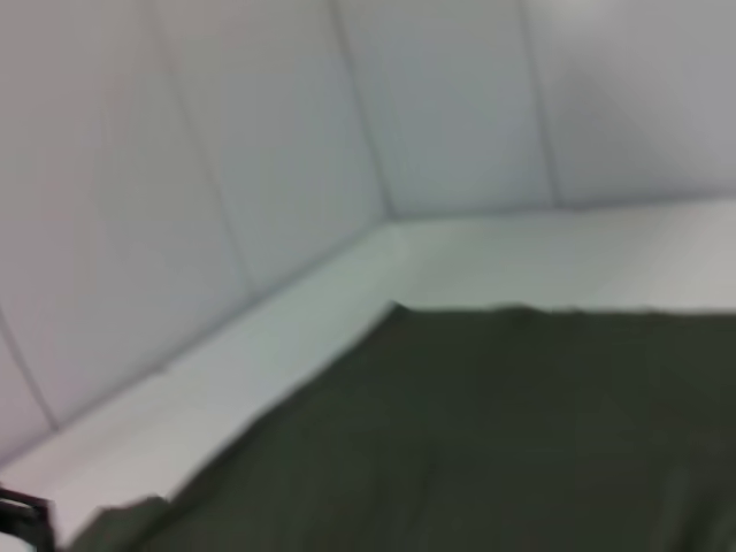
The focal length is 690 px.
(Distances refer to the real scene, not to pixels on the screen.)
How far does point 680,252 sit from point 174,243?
67.6cm

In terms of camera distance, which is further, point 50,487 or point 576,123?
point 576,123

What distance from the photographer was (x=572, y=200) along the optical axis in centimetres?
107.5

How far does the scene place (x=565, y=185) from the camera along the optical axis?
1068mm

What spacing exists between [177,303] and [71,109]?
297 millimetres

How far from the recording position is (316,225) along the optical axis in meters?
1.191

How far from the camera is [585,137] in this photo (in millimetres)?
1014

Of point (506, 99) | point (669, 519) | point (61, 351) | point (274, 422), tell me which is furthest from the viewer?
point (506, 99)

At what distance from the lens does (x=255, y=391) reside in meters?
0.852

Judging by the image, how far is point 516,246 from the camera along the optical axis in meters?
1.017

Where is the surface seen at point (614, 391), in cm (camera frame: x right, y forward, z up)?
(21.2, 61.9, -9.9)

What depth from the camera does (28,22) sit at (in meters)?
0.859

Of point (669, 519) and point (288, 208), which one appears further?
point (288, 208)

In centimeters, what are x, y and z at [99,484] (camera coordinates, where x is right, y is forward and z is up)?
(-29.9, 76.6, -22.4)

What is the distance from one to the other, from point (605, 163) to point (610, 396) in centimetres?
49.8

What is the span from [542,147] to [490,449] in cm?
59.9

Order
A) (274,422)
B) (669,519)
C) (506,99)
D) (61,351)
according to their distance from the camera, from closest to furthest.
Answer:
(669,519), (274,422), (61,351), (506,99)

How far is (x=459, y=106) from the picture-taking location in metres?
1.118

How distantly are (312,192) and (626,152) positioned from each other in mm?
497

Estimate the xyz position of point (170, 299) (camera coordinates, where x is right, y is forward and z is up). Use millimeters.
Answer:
(-296, 1014, -30)

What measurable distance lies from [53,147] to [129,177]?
0.103 m

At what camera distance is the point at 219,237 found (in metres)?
1.060
